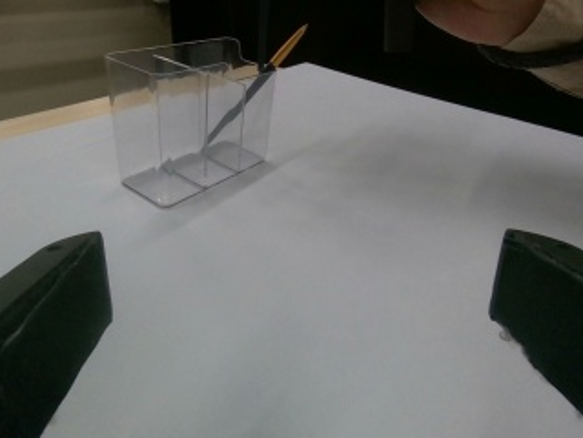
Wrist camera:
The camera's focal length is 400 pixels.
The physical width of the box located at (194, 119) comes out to 132 mm.
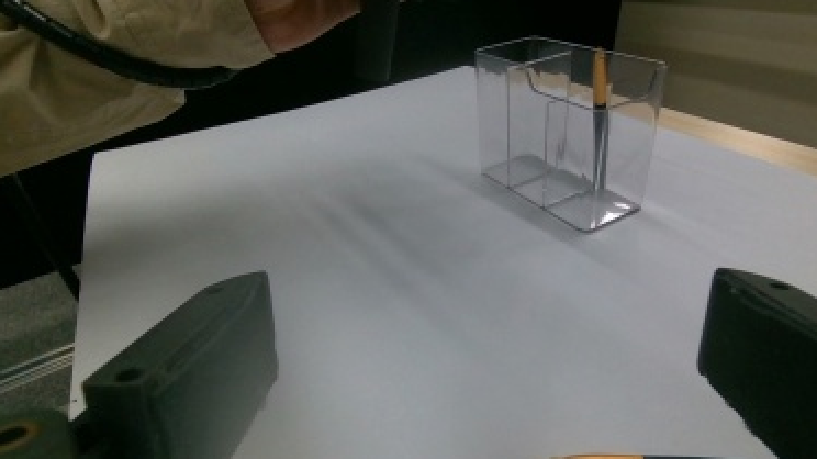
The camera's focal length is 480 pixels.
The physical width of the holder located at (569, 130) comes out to 129 mm.
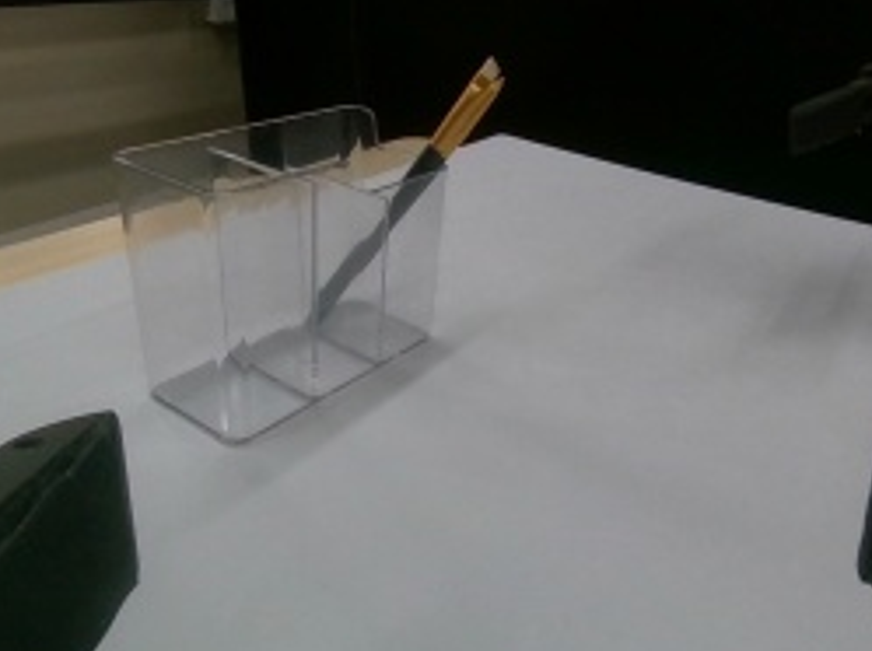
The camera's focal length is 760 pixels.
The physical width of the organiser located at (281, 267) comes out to 132 mm.
